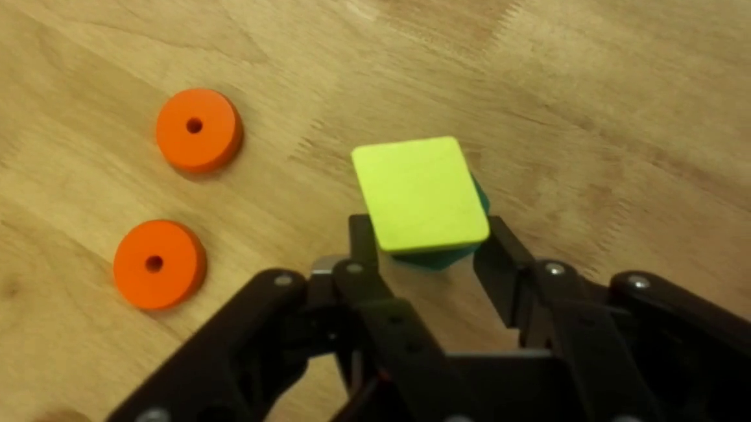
How much is the width of the yellow cube? -> 3.5cm.
closer one? the yellow cube / the orange discs -> The yellow cube.
